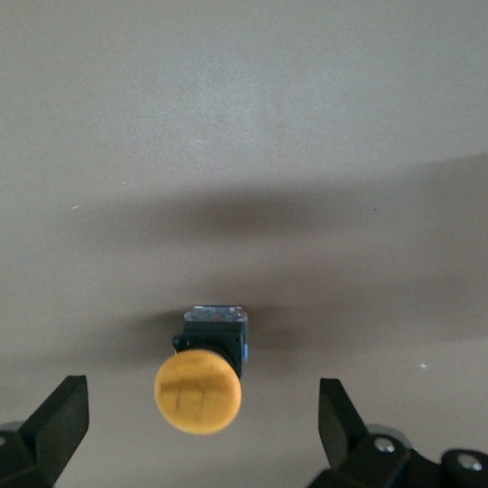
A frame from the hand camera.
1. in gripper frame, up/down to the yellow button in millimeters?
down by 5 mm
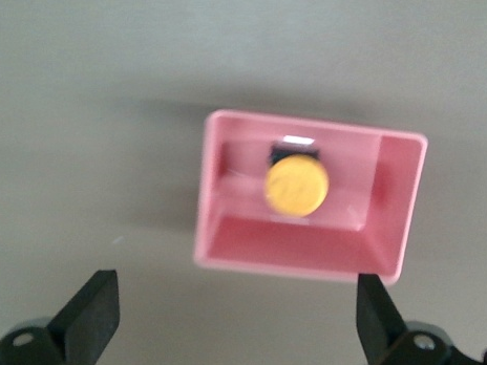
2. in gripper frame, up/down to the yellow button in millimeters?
up by 19 mm
